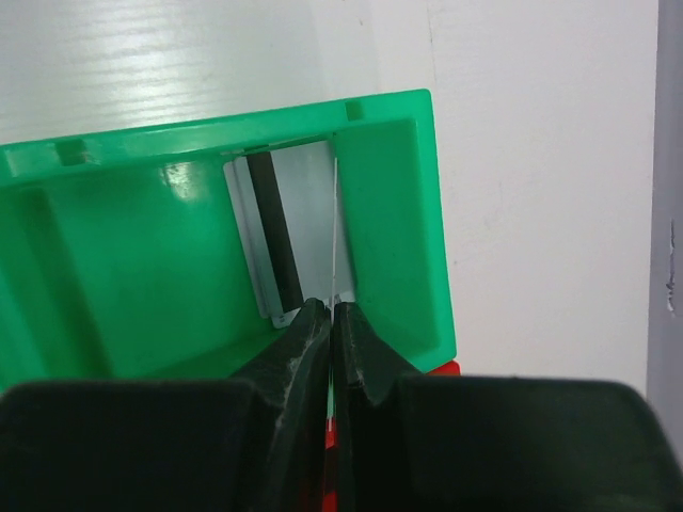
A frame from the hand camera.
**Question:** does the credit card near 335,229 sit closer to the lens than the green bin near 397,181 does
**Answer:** Nope.

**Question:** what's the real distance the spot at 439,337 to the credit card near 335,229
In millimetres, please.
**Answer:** roughly 82 mm

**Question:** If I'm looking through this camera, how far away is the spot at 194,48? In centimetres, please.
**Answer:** The depth is 19.2 cm.

